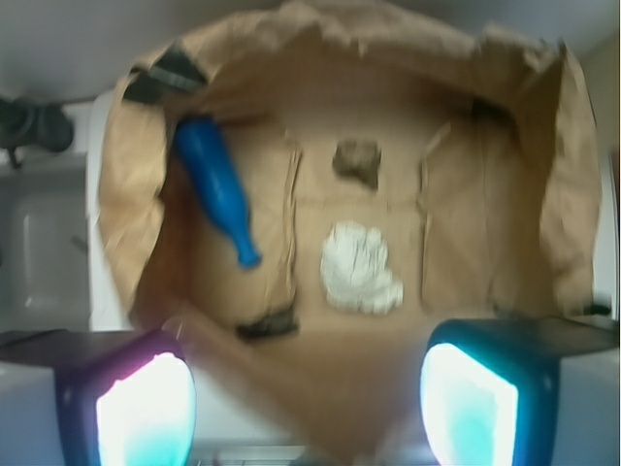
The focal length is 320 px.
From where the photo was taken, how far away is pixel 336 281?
22.0 centimetres

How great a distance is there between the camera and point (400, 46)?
17.1 cm

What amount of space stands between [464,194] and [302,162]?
132mm

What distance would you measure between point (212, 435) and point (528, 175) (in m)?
0.316

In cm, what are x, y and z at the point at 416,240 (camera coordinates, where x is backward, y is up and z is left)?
(-25.5, -0.2, -9.8)

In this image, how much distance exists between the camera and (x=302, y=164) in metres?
0.260

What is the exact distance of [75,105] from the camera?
28.3 cm

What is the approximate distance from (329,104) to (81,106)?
0.227 metres

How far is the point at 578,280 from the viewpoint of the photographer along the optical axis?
142 millimetres

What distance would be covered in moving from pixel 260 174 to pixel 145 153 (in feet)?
0.381

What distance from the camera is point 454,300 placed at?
24.8 cm

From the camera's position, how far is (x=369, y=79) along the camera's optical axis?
23.7 centimetres

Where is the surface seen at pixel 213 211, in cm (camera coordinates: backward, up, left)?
(-23.2, 1.9, 5.9)

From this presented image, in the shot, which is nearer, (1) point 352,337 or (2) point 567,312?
(2) point 567,312

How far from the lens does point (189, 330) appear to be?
0.576 feet

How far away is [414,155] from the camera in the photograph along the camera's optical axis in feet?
0.841

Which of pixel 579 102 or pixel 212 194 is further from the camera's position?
pixel 212 194

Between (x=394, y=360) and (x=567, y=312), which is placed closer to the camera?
(x=567, y=312)

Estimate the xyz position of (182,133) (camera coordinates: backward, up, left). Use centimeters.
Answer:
(-23.2, 7.7, 8.2)

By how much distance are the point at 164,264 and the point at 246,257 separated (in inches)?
2.60
